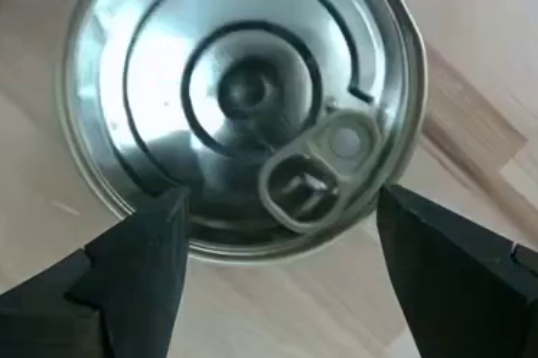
alignment offset from the gripper axis to the silver tin can @ (245, 80)	Left by 1.2 cm and up by 2.2 cm.
tool tip to the silver tin can @ (245, 80) along axis	3.9 cm.
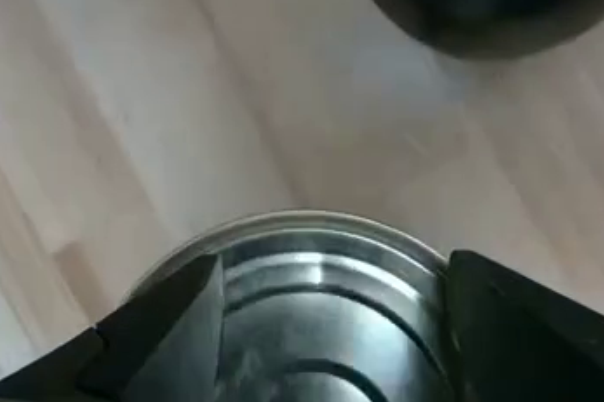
alignment offset from the gripper axis to the silver tin can @ (307, 348)	Left by 0.8 cm and down by 1.0 cm.
